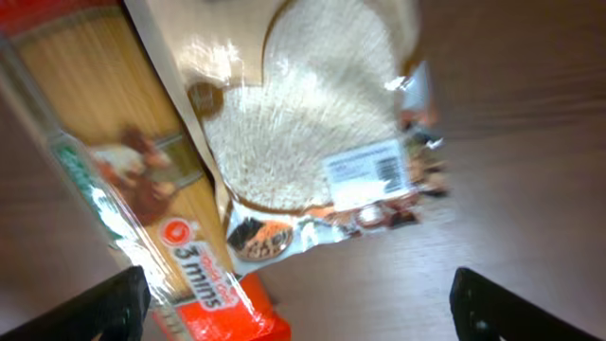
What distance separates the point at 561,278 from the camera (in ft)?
0.794

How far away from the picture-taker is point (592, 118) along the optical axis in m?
0.203

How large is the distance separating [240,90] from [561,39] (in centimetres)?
19.9

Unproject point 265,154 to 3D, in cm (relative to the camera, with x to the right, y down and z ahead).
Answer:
(-2.2, -1.0, 19.3)

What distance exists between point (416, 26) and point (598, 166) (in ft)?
0.539

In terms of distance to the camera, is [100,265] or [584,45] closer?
[584,45]

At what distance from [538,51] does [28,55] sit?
0.294 meters

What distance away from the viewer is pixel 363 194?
0.199 metres

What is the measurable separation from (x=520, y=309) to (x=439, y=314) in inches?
8.57

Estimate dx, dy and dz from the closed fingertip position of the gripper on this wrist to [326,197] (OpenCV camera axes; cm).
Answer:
(1.7, -1.8, 10.0)

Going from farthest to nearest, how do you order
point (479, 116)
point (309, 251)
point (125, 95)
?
point (309, 251), point (479, 116), point (125, 95)

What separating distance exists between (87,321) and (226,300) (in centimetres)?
15.5

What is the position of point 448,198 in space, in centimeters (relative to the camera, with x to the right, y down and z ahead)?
(10.7, 2.0, 22.1)

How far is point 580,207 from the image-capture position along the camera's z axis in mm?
223

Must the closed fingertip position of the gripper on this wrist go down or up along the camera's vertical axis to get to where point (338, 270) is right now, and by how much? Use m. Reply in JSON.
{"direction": "down", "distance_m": 0.044}

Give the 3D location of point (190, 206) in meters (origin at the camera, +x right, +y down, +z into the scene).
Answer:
(-0.069, 0.023, 0.194)

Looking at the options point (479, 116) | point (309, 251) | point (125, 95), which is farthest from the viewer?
point (309, 251)

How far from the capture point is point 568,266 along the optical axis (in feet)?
0.782

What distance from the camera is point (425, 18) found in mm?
185

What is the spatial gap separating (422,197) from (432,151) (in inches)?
1.36

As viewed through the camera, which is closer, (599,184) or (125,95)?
(125,95)

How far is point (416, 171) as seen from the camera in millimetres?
211

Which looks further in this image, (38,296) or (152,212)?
(38,296)

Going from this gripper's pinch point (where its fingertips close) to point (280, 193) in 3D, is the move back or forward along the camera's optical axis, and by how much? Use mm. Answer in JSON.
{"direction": "forward", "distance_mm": 99}

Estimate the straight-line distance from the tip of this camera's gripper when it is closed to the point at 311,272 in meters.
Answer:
0.154

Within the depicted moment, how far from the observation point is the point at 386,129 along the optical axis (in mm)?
191

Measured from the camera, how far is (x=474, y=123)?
0.204 meters
